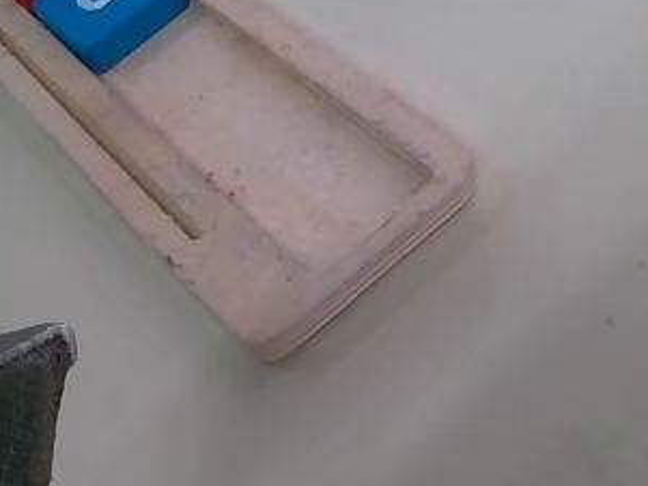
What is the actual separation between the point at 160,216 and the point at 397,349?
0.212 ft

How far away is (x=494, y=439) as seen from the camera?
0.469 ft

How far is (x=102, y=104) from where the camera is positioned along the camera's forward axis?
213 mm

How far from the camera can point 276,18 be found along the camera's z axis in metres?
0.21

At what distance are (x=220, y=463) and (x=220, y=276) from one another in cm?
4.1

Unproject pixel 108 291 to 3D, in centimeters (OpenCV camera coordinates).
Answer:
(-4.7, 1.1, 18.3)

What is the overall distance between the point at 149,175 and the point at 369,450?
0.09m

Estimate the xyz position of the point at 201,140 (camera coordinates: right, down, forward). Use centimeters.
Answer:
(-2.9, -2.4, 20.1)

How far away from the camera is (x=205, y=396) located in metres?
0.16

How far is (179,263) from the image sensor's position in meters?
0.18

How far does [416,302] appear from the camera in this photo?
0.535 ft

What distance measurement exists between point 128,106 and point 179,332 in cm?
6.9

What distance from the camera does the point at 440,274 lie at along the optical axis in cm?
16.6

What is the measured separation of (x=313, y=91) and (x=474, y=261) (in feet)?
0.21

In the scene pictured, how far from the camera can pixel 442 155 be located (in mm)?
178

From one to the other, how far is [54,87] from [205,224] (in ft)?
0.22

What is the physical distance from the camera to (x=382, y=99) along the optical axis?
0.19 meters

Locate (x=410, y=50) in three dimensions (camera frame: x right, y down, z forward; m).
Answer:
(0.019, -0.044, 0.199)
